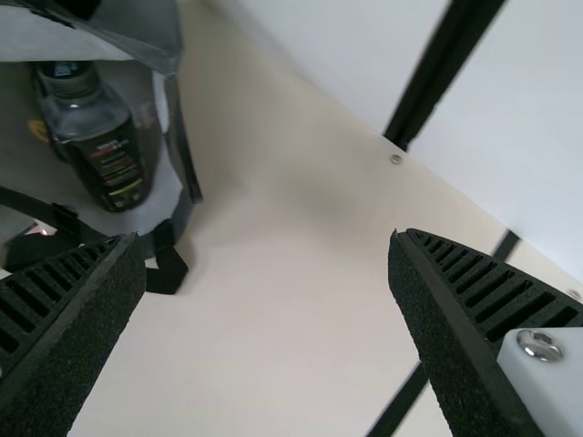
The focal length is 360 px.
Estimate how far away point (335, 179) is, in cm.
44.2
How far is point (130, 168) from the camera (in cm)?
35.8
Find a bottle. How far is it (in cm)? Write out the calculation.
Pixel: (87, 118)
Endpoints: (56, 144), (132, 120)
Apparent size = √((132 − 56)² + (144 − 120)²) = 80 px
True size ≈ 6.6 cm
Depth = focal length × true size ÷ apparent size = 360 × 6.6 ÷ 80 = 29.7 cm
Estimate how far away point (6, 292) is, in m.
0.08
